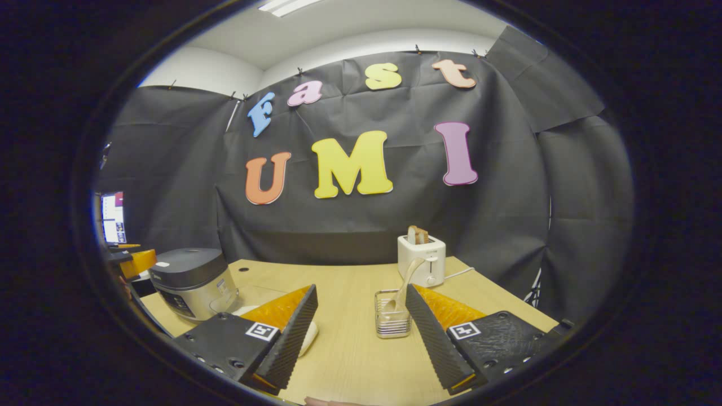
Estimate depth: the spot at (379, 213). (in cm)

Somewhere near 75.3 cm.

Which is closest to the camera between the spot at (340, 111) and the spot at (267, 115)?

The closer one is the spot at (340, 111).

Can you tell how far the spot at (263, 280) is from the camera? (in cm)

About 65.0 cm from the camera.

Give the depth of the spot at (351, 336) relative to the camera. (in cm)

The camera is 32.4 cm from the spot at (351, 336).

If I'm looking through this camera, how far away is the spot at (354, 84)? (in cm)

73.6 cm, roughly.

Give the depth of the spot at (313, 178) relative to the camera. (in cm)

82.4 cm, roughly.

